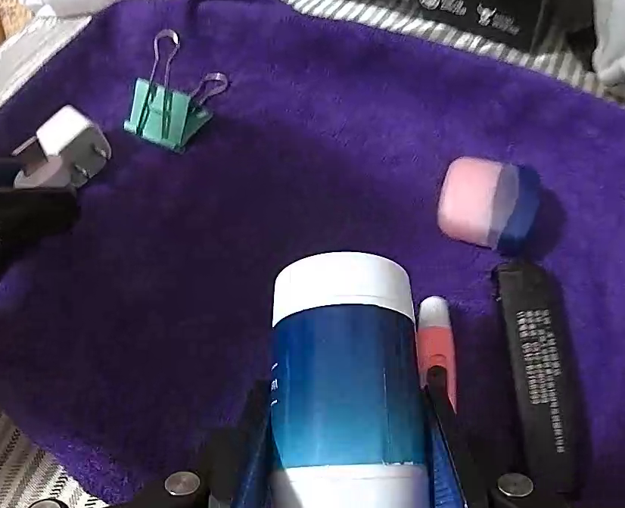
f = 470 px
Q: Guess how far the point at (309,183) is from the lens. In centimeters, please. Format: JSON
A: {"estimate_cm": 19.2}
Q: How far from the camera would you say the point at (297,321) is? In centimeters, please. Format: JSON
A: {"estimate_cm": 10.3}
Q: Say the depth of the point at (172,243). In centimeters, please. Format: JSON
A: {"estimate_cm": 18.6}
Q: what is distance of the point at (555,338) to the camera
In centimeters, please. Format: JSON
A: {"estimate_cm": 13.6}
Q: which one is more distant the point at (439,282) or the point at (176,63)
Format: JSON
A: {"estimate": "point at (176,63)"}
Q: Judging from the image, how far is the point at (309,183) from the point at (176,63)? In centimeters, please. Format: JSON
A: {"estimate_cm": 11.8}
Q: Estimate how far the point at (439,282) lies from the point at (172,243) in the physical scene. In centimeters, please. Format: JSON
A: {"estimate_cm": 10.7}
